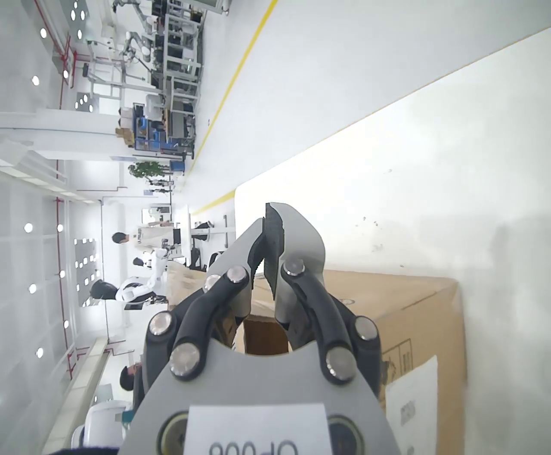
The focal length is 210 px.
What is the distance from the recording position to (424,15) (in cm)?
67.1

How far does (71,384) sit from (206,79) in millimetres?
7521

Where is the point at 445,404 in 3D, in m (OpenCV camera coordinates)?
(0.175, 0.175, 0.172)

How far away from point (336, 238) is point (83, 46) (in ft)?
24.001

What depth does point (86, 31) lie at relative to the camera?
4230 millimetres

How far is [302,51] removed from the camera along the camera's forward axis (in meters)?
1.334

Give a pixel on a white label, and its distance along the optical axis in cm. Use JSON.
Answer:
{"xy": [409, 400], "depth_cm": 14.8}

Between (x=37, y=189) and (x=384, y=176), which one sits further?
(x=37, y=189)

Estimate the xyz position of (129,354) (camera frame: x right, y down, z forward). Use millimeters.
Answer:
(-3772, 3745, 5647)

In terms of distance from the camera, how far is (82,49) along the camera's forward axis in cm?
446.7

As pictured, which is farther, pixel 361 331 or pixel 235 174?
pixel 235 174

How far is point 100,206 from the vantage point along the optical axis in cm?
605.5

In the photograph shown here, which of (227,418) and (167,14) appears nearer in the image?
(227,418)

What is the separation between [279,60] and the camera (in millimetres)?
1604

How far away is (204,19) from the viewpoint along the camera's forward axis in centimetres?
370.3

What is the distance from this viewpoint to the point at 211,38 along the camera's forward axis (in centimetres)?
335.4

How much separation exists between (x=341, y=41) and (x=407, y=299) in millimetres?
1391

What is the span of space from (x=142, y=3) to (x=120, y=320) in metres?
7.521
